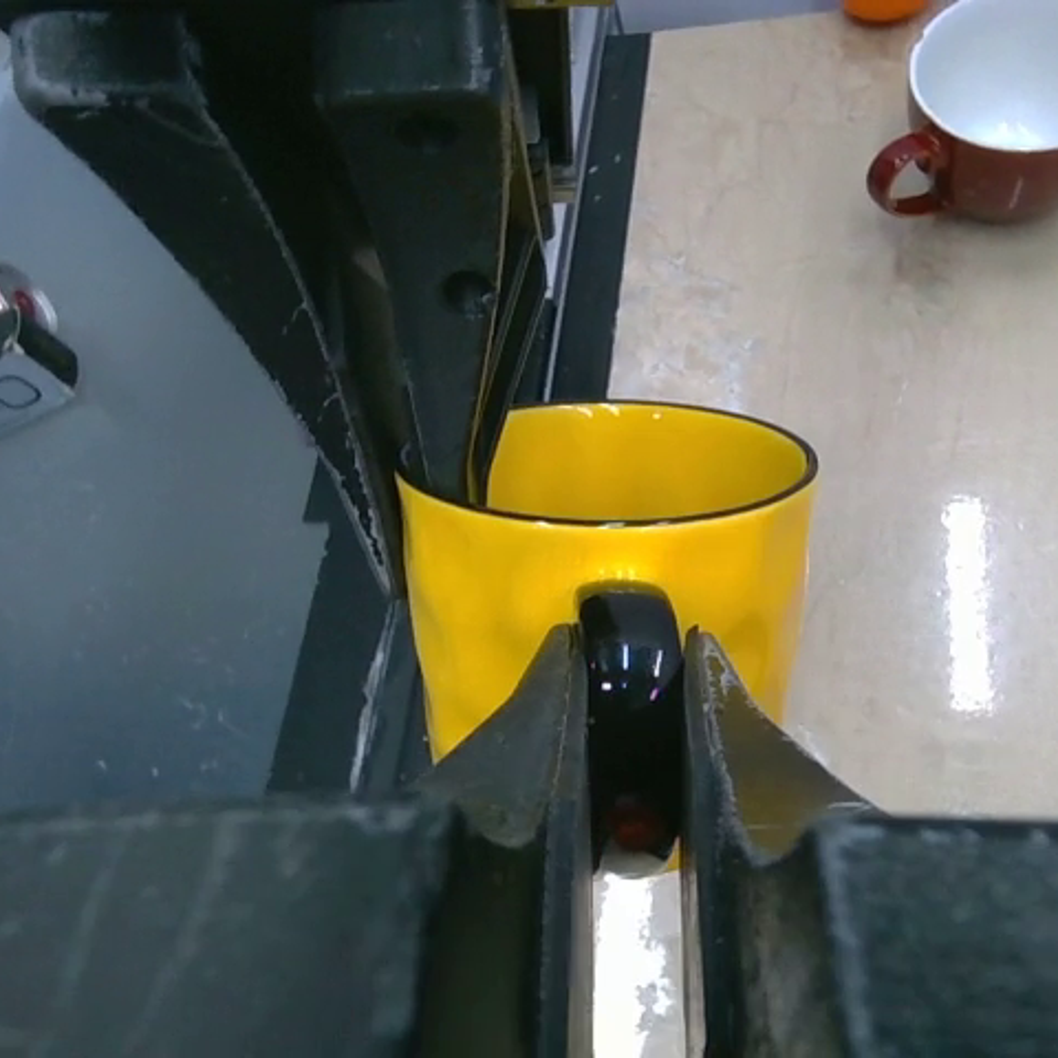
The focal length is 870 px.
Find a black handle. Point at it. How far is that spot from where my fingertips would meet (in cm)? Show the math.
Where the fingertips would meet: pixel (641, 647), depth ≈ 14.9 cm
Black handle: pixel (633, 706), depth ≈ 12.3 cm
Ahead = object depth - fingertip depth = 12.3 - 14.9 = -2.6 cm
Right of the fingertips ≈ -0.1 cm
Down from the fingertips ≈ 0.5 cm
Total distance = √(ahead² + right² + down²) = √((-2.6)² + (-0.1)² + 0.5²) = 2.6 cm
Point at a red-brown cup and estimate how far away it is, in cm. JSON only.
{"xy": [1023, 98], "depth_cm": 46.6}
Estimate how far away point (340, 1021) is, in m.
0.034
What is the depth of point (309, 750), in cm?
43.7
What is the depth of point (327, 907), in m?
0.033
